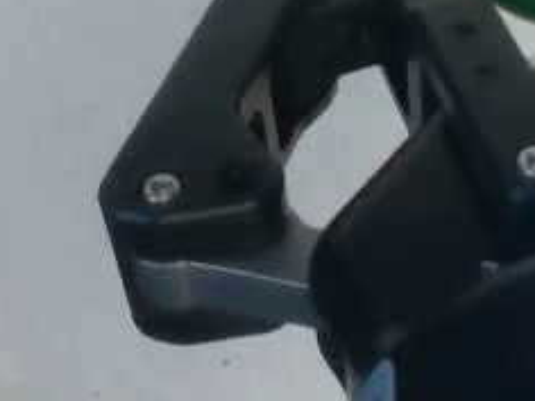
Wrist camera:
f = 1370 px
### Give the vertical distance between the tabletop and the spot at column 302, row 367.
0.000 m.

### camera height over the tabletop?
0.421 m.

